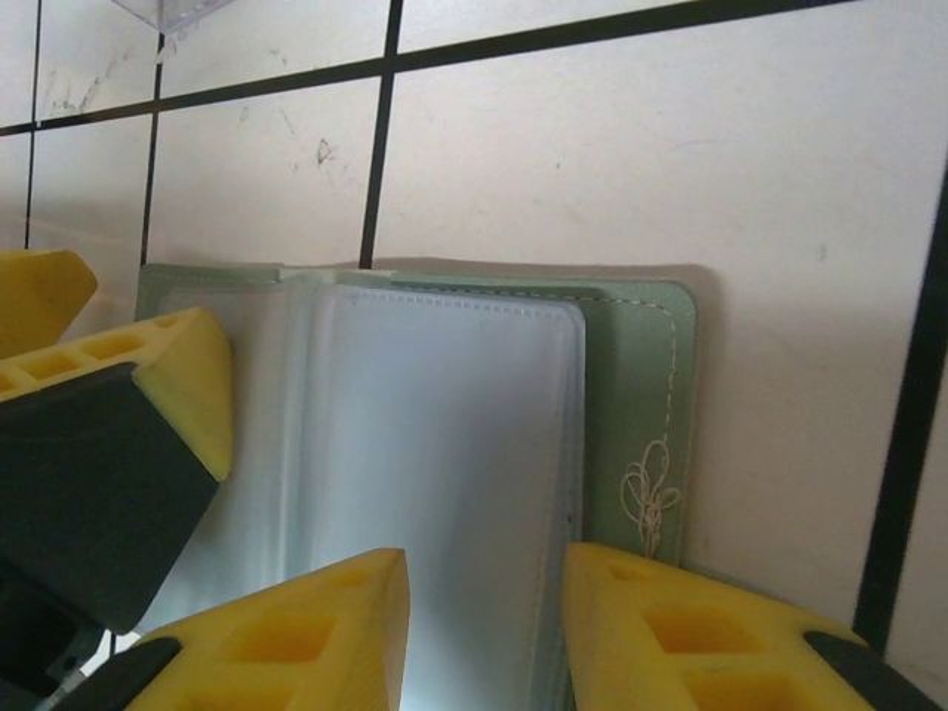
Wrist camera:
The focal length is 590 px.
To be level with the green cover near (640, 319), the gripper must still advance 1.8 cm.
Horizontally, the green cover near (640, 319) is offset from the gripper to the right.
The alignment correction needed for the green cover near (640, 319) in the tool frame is 2.4 cm right and 3.7 cm up.
